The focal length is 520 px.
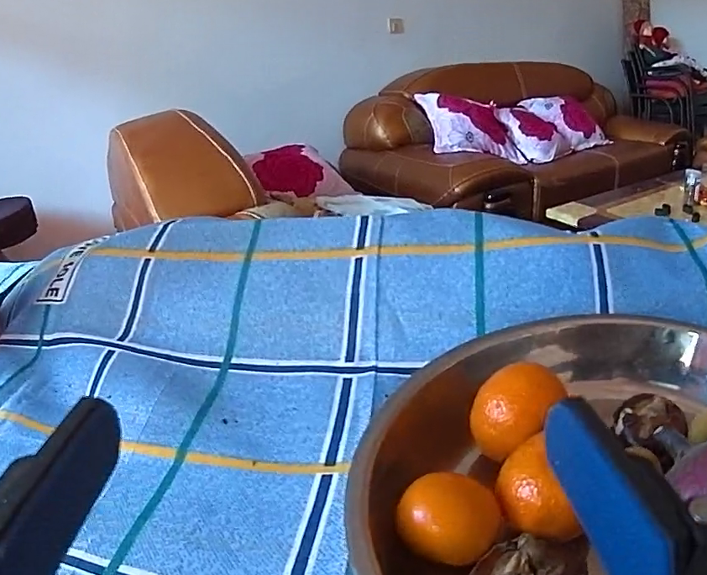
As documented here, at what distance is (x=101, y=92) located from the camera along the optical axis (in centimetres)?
201.7

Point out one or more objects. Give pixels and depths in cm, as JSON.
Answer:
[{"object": "blue checked cloth", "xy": [220, 354], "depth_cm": 32.2}, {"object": "metal bowl", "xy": [388, 488], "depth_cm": 19.4}]

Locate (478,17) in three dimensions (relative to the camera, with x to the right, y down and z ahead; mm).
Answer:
(801, -1674, 2837)

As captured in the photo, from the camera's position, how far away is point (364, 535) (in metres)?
0.161

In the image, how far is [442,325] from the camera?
30.8 centimetres

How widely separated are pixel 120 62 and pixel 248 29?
25.56 inches

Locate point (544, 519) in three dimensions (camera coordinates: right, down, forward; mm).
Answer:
(71, 86, 168)

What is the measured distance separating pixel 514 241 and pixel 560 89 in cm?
314.9

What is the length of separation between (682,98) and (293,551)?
154.24 inches

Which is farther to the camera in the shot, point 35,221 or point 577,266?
point 35,221

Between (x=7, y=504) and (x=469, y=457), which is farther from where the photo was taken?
(x=469, y=457)

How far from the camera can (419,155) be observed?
2237mm

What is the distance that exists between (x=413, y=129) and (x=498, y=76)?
0.830 metres

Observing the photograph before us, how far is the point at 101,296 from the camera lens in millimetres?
349

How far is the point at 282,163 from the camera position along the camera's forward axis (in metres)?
1.941

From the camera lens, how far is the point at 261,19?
225.7 cm

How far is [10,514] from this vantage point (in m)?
0.063

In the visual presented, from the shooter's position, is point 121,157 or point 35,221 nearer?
point 121,157
